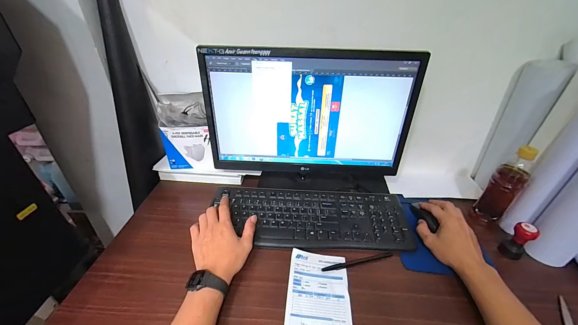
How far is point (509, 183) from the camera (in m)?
0.497
